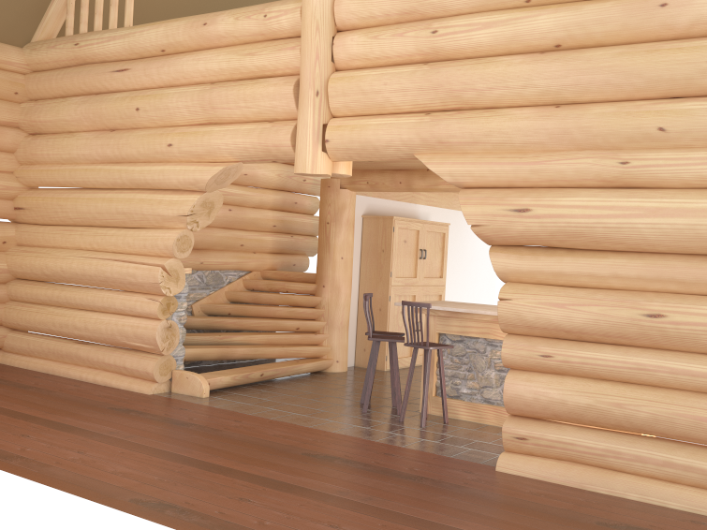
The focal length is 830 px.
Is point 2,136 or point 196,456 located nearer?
point 196,456

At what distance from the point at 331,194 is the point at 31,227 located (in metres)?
4.27

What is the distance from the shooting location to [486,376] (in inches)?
364

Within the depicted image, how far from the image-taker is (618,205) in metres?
6.69

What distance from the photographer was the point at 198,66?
31.5 feet

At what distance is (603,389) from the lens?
678 centimetres

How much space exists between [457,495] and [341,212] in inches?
264

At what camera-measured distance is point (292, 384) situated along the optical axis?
439 inches

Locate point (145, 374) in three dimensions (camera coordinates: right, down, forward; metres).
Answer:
(-2.47, 1.30, 9.89)

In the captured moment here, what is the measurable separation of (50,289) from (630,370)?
301 inches

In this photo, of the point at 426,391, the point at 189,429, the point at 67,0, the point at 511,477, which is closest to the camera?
the point at 511,477

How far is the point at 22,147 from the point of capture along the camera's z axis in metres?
11.4

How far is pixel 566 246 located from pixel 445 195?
8.37 meters

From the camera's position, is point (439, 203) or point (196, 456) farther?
point (439, 203)

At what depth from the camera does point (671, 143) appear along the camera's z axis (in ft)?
21.5

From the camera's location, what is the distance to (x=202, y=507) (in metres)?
5.75

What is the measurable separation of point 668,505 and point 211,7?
10.1 metres

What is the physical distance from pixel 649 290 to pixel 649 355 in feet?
1.73

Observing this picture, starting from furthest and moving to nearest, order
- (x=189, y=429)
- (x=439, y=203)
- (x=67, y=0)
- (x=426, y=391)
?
(x=439, y=203) > (x=67, y=0) > (x=426, y=391) > (x=189, y=429)

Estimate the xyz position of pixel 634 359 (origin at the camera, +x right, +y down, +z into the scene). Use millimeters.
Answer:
(2242, 751, 6639)

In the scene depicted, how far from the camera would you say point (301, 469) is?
6876 mm

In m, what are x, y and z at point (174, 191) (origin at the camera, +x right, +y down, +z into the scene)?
(-2.14, -0.88, 9.94)

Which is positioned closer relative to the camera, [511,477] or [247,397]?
[511,477]
